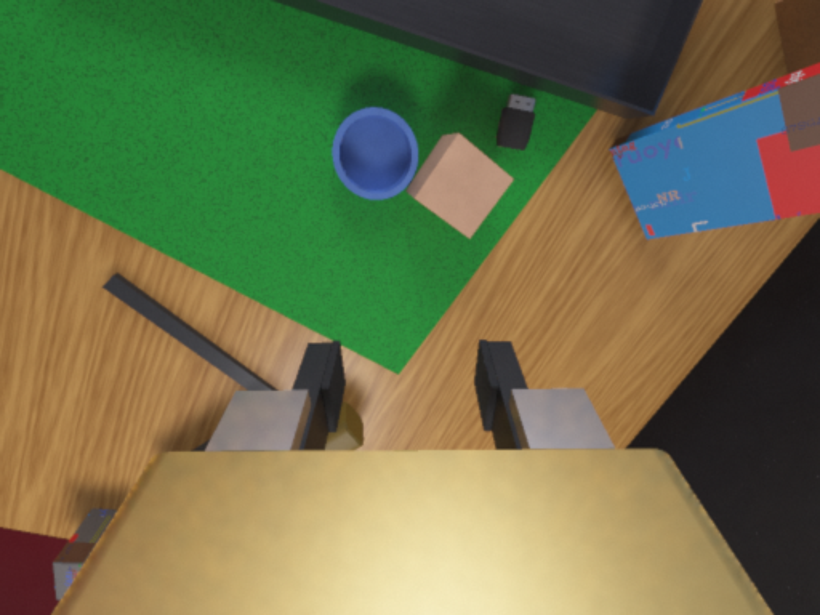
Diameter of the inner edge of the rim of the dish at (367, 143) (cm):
4.7
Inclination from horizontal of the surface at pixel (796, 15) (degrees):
90
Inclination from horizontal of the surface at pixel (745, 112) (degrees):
55
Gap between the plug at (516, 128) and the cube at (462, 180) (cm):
1.7
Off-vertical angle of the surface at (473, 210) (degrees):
90
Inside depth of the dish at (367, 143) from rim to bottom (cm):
1.7
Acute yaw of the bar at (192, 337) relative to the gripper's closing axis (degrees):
49
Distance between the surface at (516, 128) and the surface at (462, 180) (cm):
6.6
